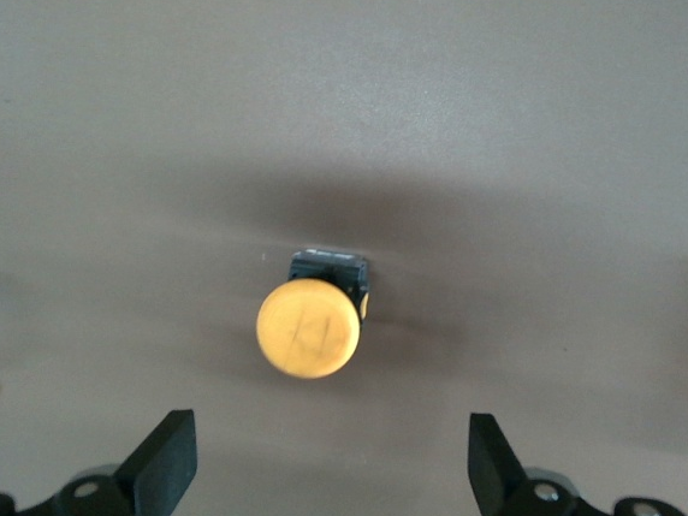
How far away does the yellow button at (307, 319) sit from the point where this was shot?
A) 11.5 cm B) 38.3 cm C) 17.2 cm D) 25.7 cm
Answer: C
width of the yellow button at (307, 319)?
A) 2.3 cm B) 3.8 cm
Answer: B
